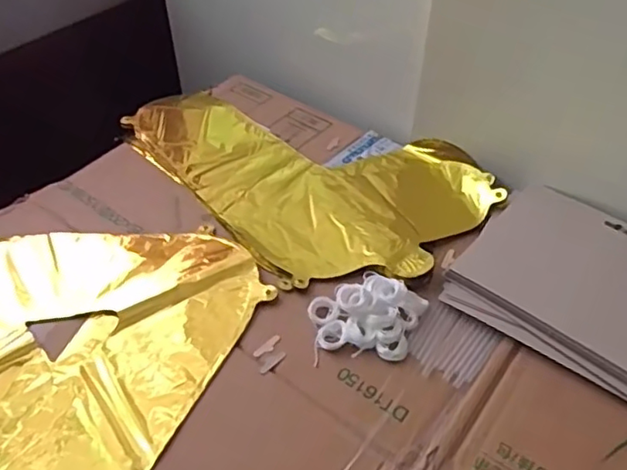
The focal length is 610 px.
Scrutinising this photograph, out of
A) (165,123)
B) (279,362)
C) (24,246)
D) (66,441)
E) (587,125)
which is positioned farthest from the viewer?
(165,123)

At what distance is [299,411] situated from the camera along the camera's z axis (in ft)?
1.557

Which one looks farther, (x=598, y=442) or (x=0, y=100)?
(x=0, y=100)

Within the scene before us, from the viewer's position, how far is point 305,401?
482 millimetres

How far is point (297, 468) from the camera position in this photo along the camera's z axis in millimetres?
445

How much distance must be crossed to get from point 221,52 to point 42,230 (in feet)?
1.677

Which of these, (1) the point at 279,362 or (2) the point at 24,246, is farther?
(2) the point at 24,246

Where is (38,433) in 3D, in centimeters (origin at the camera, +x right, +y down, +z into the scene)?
(-20.5, 14.8, 45.6)

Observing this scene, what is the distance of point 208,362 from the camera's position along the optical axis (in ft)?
1.648

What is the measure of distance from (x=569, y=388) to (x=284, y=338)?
0.775ft

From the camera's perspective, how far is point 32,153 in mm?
1001

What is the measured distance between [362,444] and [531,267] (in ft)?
0.771

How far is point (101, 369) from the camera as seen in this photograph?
19.61 inches

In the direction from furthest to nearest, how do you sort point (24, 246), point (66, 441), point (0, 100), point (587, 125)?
point (0, 100)
point (587, 125)
point (24, 246)
point (66, 441)

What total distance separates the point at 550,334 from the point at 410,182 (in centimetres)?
22.6

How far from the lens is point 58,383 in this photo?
0.487 metres

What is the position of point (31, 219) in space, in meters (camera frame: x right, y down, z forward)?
(-0.289, -0.015, 0.626)

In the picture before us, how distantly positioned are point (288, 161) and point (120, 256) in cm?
21.5

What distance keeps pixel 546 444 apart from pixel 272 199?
1.124ft

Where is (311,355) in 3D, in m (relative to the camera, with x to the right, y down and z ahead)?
(-0.002, 0.100, 0.508)

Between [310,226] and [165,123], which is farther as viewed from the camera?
[165,123]

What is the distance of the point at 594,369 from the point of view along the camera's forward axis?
19.54 inches

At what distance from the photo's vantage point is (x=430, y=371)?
1.640 ft
